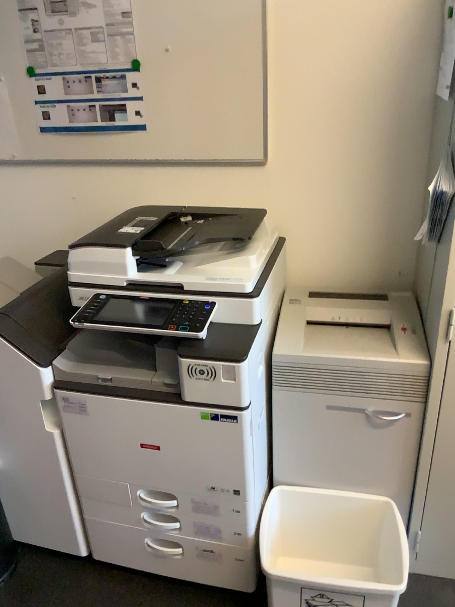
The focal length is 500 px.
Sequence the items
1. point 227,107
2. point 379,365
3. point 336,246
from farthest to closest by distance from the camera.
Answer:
1. point 336,246
2. point 227,107
3. point 379,365

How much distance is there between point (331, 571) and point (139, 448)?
29.4 inches

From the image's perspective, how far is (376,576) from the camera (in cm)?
167

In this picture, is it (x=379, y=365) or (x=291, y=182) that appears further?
(x=291, y=182)

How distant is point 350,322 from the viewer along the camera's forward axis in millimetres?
1585

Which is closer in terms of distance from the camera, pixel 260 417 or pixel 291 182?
pixel 260 417

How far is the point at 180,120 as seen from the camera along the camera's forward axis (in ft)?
5.61

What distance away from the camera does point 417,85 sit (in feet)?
5.01

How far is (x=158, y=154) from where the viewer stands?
5.84ft

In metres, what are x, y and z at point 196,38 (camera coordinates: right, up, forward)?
(-0.09, 0.82, 1.59)

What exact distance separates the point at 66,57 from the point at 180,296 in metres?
0.96

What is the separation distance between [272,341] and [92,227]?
34.8 inches

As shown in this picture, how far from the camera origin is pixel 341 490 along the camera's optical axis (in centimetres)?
163

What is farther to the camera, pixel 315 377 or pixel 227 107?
pixel 227 107

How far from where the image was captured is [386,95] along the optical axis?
1.56 m

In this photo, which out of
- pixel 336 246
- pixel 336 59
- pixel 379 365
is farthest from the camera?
pixel 336 246

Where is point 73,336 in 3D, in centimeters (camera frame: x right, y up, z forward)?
(-48, -12, 157)

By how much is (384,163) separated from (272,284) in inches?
22.3

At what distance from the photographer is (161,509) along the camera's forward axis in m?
1.56

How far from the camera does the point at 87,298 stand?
4.81 feet

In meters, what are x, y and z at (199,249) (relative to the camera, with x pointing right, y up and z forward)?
(-0.09, 0.15, 1.59)

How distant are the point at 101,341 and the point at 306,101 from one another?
3.26 ft

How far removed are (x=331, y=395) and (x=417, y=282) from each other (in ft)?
1.72
